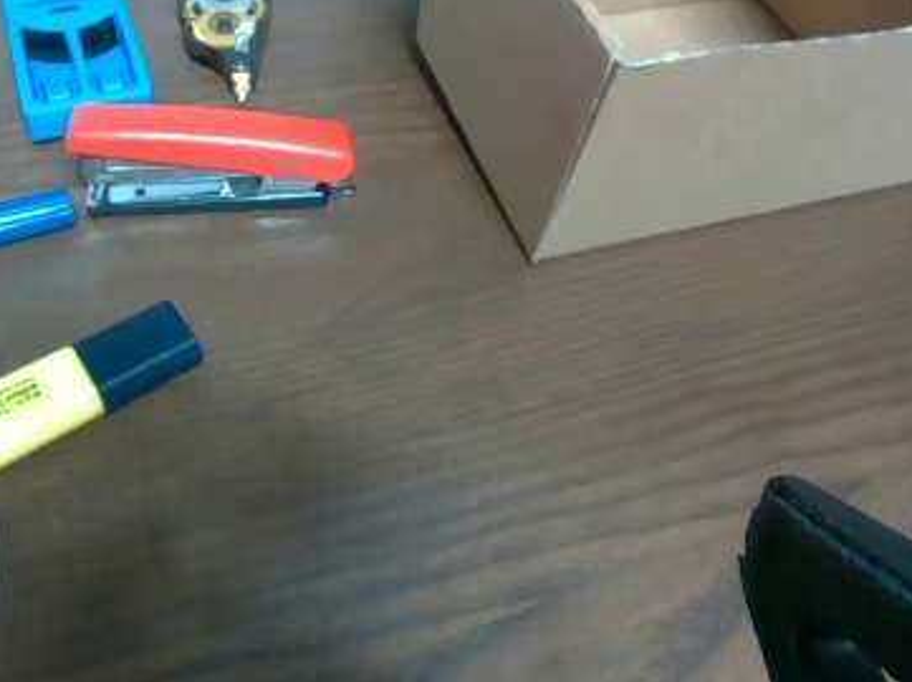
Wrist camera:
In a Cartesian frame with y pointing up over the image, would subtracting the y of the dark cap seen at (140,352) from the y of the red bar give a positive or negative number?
Positive.
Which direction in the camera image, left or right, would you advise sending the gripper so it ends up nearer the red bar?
Left.
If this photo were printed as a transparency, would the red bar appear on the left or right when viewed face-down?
Right.
